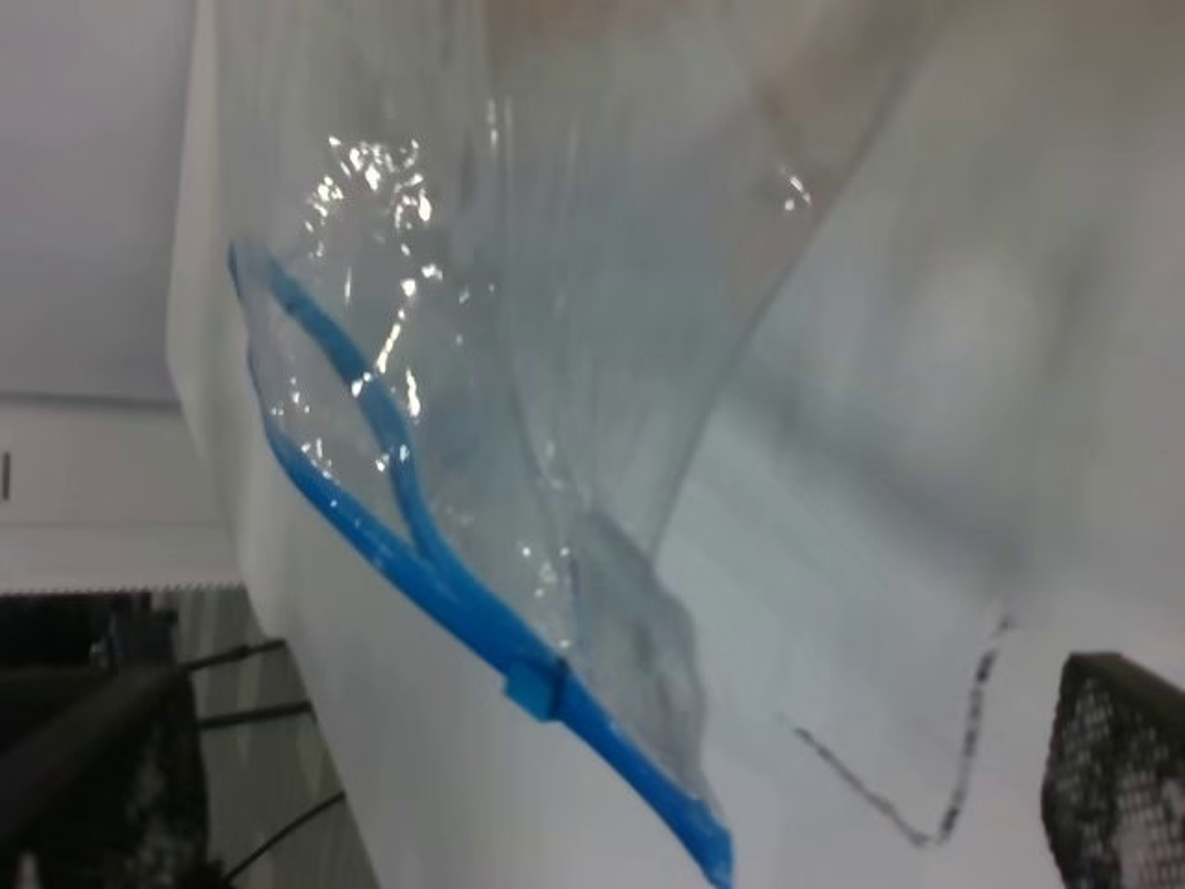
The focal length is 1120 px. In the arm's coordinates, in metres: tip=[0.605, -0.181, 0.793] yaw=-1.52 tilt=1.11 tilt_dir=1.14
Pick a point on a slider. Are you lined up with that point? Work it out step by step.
Slider: pixel (534, 691)
Spot straight below the gripper: (1011, 676)
Error right in the picture ≈ -0.055 m
Error up in the picture ≈ -0.007 m
Picture right, in the arm's axes = (cos(yaw), sin(yaw)) = (cos(-1.52), sin(-1.52)) = (0.051, -0.999)
Picture up, in the arm's axes = (-sin(yaw), cos(yaw)) = (0.999, 0.051)
Move = error right · picture right + error up · picture up = -0.055 · (0.051, -0.999) + (-0.007) · (0.999, 0.051) = (-0.010, 0.055) m
New position = tip + move = (0.605, -0.181) + (-0.010, 0.055) = (0.595, -0.126) m
Length of the move = √((-0.010)² + 0.055²) = 0.056 m
Lined up (within 0.02 m)? 0.056 ≥ 0.02, so no
